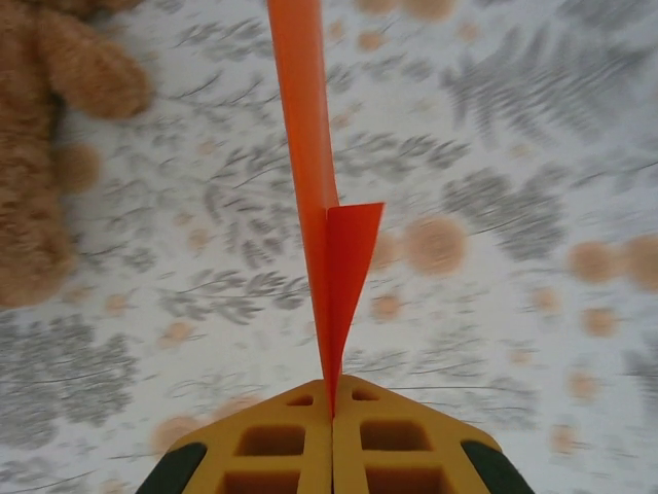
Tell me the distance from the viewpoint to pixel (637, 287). Roughly 10.5in.
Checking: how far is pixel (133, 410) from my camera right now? Roughly 10.2in.
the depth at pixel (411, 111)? Roughly 11.6in.
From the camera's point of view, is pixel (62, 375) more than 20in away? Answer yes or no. No.
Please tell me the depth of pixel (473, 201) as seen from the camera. Roughly 11.0in.
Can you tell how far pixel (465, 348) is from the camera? Roughly 10.3in.
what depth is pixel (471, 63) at Roughly 11.8in.
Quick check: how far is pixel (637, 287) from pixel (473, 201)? Roughly 4.8in.
